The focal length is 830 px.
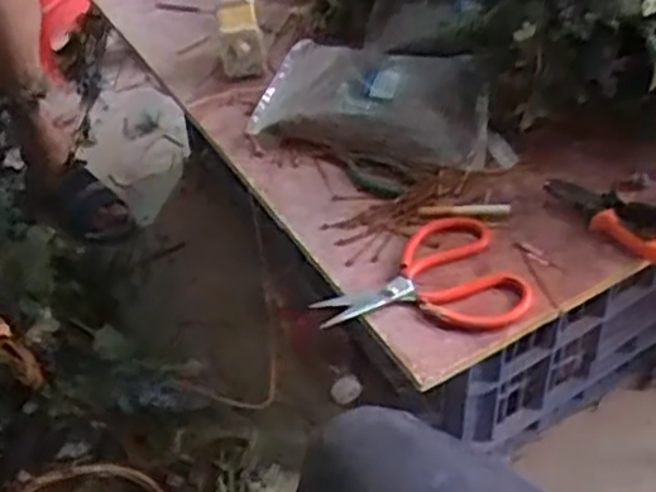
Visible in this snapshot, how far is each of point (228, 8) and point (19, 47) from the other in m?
0.570

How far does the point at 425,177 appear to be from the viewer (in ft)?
2.759

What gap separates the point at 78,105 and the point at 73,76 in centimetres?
5.9

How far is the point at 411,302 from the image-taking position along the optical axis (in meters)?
0.709

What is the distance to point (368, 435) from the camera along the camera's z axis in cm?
49.8

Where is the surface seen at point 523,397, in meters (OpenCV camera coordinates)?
(0.260, 0.201, 1.095)

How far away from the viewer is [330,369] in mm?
1171

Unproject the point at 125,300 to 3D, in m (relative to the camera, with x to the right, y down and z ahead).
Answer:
(-0.309, 0.083, 1.274)

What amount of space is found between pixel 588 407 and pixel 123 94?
3.324 feet

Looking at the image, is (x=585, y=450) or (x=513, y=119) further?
(x=585, y=450)

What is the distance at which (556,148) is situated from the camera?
2.840 feet

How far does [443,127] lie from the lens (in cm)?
87.8

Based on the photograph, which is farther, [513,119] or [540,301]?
[513,119]

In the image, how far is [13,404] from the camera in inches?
40.44

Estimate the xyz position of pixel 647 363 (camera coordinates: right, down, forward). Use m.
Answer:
(0.469, 0.173, 1.205)

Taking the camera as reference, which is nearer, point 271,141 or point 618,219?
point 618,219

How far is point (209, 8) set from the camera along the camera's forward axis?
104.4cm

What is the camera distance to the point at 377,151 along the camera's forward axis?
34.01 inches

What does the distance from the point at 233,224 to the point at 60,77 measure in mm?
420

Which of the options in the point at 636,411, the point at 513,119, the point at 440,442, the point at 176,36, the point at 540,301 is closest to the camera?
the point at 440,442

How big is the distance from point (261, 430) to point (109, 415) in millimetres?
204

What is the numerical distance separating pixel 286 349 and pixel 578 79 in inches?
21.79

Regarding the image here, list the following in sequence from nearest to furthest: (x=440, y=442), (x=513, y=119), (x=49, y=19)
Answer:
(x=440, y=442)
(x=513, y=119)
(x=49, y=19)
